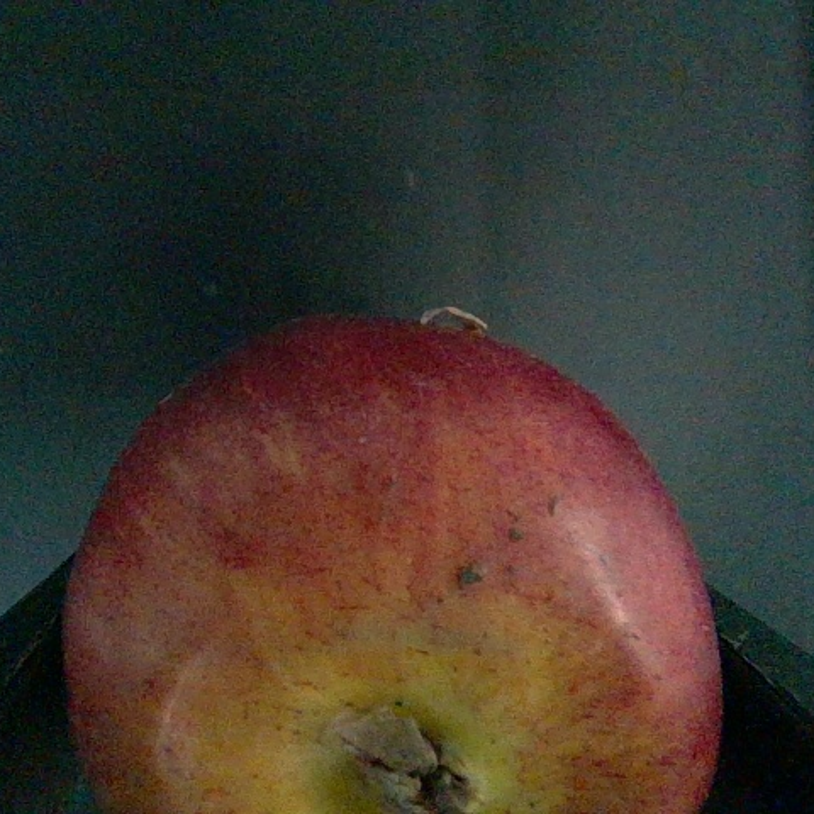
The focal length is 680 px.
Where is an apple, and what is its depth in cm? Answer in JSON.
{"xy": [390, 577], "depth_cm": 5.8}
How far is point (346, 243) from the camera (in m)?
0.188
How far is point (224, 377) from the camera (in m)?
0.069
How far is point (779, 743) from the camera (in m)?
0.066
